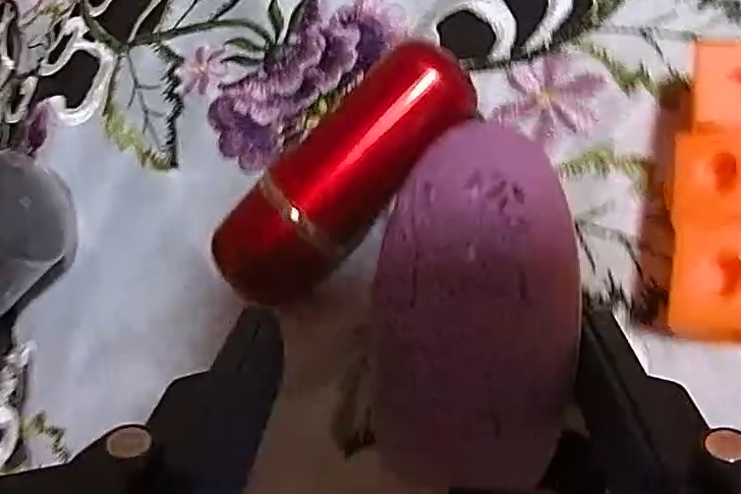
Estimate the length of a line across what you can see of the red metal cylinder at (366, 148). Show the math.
Real span ≈ 7.3 cm
Opposite edges: (236, 291), (451, 55)
Apparent span = √((451 − 236)² + (291 − 55)²) = 319 px
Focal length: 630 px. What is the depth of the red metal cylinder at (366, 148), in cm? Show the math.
Depth = focal length × real span ÷ apparent span = 630 × 7.3 ÷ 319 = 14.4 cm
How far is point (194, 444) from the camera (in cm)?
7.3
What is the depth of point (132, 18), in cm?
21.8
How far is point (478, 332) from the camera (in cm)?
10.2
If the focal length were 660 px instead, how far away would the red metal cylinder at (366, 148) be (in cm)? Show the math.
Depth = focal length × real span ÷ apparent span = 660 × 7.3 ÷ 319 = 15.1 cm
